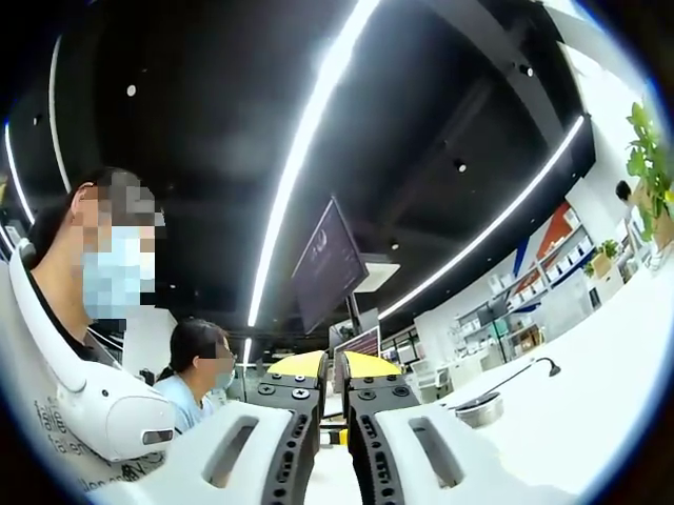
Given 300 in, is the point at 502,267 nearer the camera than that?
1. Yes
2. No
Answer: 1. Yes
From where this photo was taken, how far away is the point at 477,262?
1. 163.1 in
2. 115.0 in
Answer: 1. 163.1 in
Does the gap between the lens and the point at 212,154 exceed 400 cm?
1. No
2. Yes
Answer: 1. No
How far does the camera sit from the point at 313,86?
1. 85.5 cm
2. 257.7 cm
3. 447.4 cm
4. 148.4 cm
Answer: 4. 148.4 cm
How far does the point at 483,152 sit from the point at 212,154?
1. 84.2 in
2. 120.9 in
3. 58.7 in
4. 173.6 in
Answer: 2. 120.9 in
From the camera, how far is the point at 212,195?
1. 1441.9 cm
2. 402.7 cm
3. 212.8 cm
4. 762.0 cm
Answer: 3. 212.8 cm
